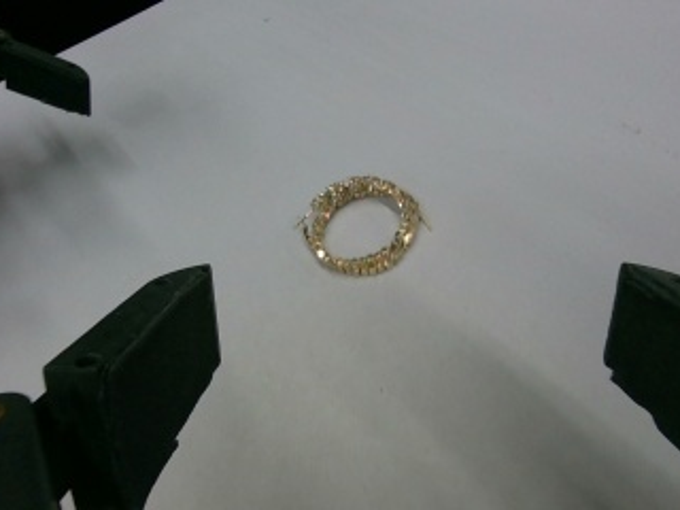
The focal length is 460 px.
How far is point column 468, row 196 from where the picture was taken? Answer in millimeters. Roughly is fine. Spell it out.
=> One hundred eighty-one millimetres
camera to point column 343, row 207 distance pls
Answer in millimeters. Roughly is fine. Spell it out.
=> One hundred ninety-six millimetres
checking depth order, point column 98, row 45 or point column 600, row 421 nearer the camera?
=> Point column 600, row 421
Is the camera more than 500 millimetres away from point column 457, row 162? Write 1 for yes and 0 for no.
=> 0
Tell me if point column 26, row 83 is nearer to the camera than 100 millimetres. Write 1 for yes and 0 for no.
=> 0
